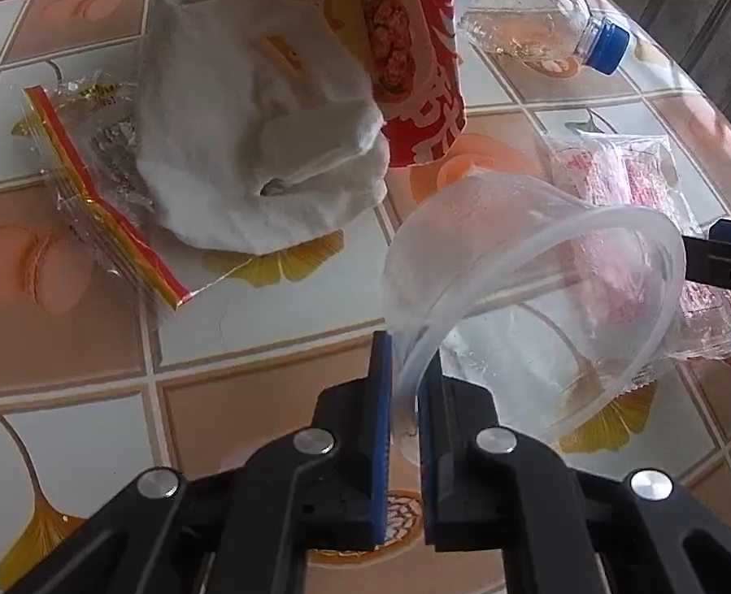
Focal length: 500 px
Question: Depth to the desk seen at (258, 349), please. Give it in cm.
Answer: 16.8 centimeters.

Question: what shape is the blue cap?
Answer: short cylinder

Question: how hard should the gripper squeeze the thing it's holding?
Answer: Squeeze only lightly, since the thin plastic wall is already bending out of shape.

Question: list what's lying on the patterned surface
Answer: A crumpled white cloth or tissue, a red patterned package, a clear bottle, and some clear plastic wrappers, one with a red and yellow edge.

Question: The spot at (315, 87) is how far from the desk seen at (258, 349)? Give it in cm.
Answer: 8.9 centimeters.

